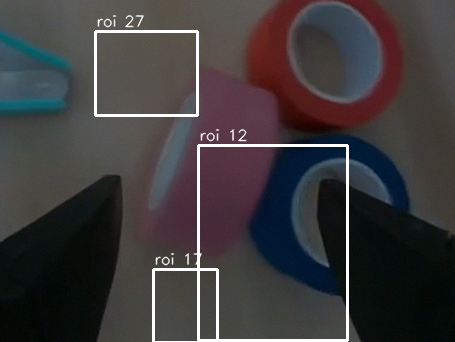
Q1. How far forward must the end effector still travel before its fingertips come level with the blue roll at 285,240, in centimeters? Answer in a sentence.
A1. The gripper's remaining advance to be level with the blue roll at 285,240 is 3.7 centimeters.

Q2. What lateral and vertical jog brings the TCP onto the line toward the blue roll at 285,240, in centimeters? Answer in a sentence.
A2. Centering the claw on the blue roll at 285,240 means moving it 2.7 centimeters to the right and 3.9 centimeters down.

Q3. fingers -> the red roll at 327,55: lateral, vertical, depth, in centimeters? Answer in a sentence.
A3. For the tool tip to get to the red roll at 327,55, move it 5.7 centimeters to the right, 1.4 centimeters up and 10.5 centimeters forward.

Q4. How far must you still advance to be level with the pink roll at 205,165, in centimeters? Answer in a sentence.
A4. To be level with the pink roll at 205,165, the gripper must still advance 2.1 centimeters.

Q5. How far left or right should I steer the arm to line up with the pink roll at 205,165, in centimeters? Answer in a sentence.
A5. The left/right displacement of the pink roll at 205,165 relative to the tool tip is 0.3 centimeters to the left.

